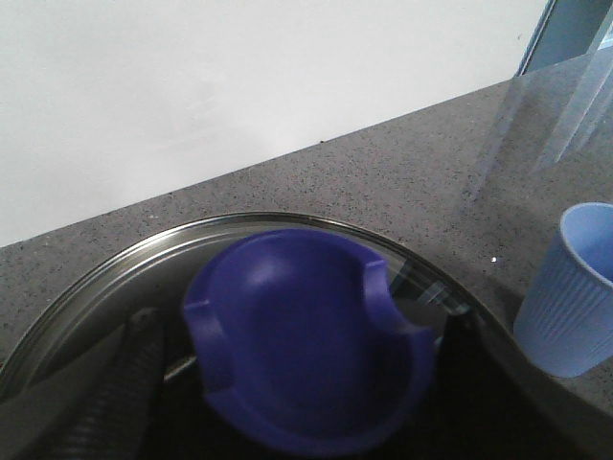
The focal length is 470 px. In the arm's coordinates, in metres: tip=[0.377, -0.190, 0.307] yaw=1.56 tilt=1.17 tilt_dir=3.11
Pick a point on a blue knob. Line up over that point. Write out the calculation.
Blue knob: at (306, 345)
Going straight down, the gripper lands at: (304, 353)
Gap right in the image ≈ 0.001 m
Gap up in the image ≈ 0.003 m
Image right, in the arm's axes = (cos(yaw), sin(yaw)) = (cos(1.56), sin(1.56)) = (0.011, 1.000)
Image up, in the arm's axes = (-sin(yaw), cos(yaw)) = (-1.000, 0.011)
Move = gap right · image right + gap up · image up = 0.001 · (0.011, 1.000) + 0.003 · (-1.000, 0.011) = (-0.003, 0.001) m
New position = tip + move = (0.377, -0.190) + (-0.003, 0.001) = (0.374, -0.189) m
Length of the move = √((-0.003)² + 0.001²) = 0.003 m
Already lined up (within 0.02 m)? 0.003 < 0.02, so yes
